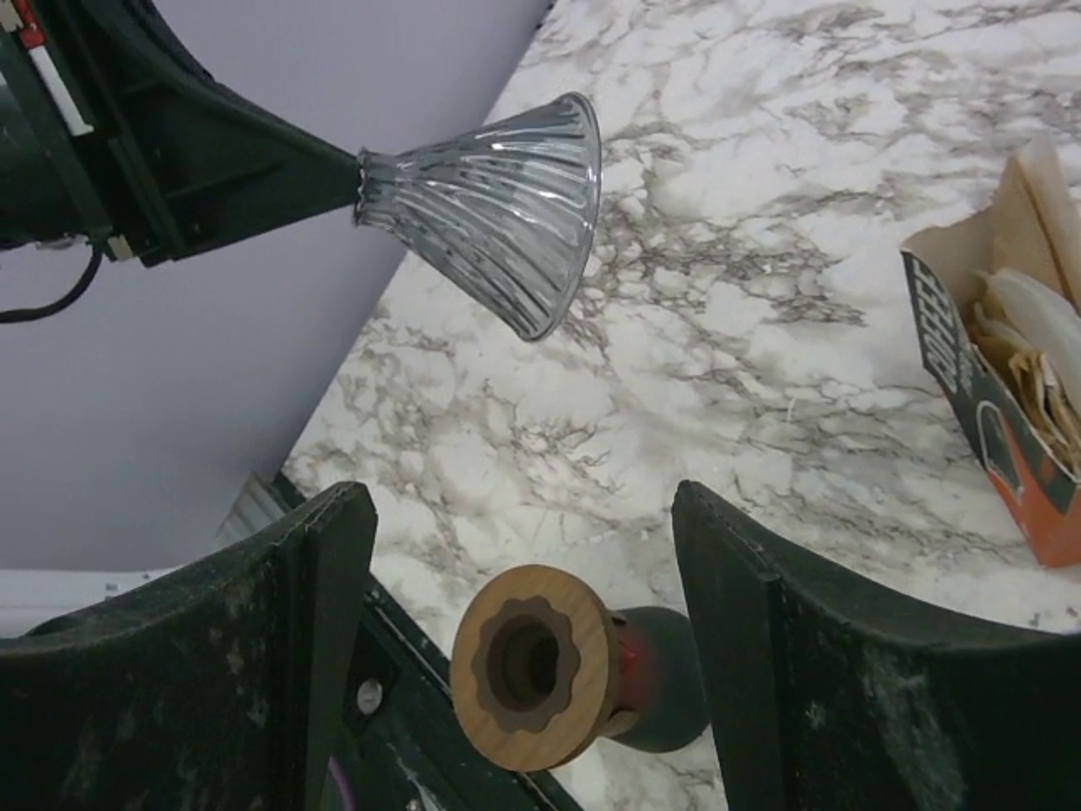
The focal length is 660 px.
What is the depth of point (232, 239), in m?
0.274
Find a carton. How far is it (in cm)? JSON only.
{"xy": [997, 389], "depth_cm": 28.1}
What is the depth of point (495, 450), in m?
0.608
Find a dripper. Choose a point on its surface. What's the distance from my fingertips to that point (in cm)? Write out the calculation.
Where the fingertips would meet: at (519, 497), depth ≈ 14.9 cm
Dripper: at (499, 203), depth ≈ 26.3 cm
Forward = object depth - fingertip depth = 26.3 - 14.9 = 11.4 cm
Right of the fingertips ≈ -1.3 cm
Down from the fingertips ≈ -10.2 cm
Distance = sqrt(forward^2 + right^2 + down^2) = sqrt(11.4^2 + (-1.3)^2 + (-10.2)^2) = 15.4 cm
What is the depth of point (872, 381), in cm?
42.9
